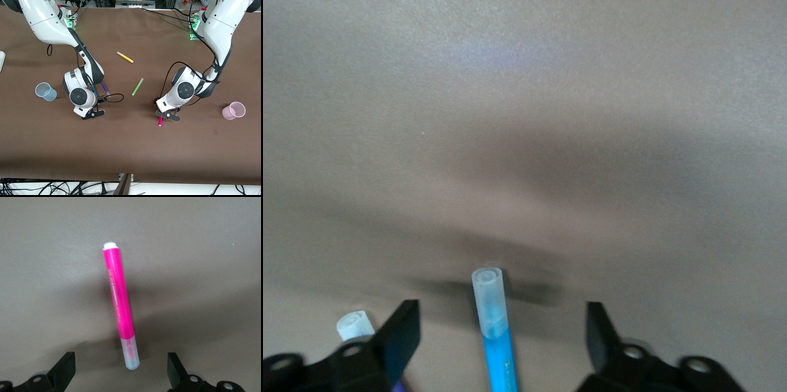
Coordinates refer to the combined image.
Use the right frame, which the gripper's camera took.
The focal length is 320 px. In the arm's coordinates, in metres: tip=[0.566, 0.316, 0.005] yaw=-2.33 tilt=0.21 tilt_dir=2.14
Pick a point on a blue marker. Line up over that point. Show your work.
Blue marker: pixel (495, 332)
Where the gripper would land: (506, 309)
Offset right in the picture ≈ -0.007 m
Offset up in the picture ≈ -0.013 m
Picture right, in the arm's axes = (cos(yaw), sin(yaw)) = (cos(-2.33), sin(-2.33)) = (-0.688, -0.725)
Picture up, in the arm's axes = (-sin(yaw), cos(yaw)) = (0.725, -0.688)
Move = offset right · picture right + offset up · picture up = -0.007 · (-0.688, -0.725) + (-0.013) · (0.725, -0.688) = (-0.005, 0.014) m
Goal = tip + move = (0.566, 0.316) + (-0.005, 0.014) = (0.561, 0.330) m
Distance to move = √((-0.005)² + 0.014²) = 0.015 m
Lined up before moving (within 0.02 m)? 0.015 < 0.02, so yes
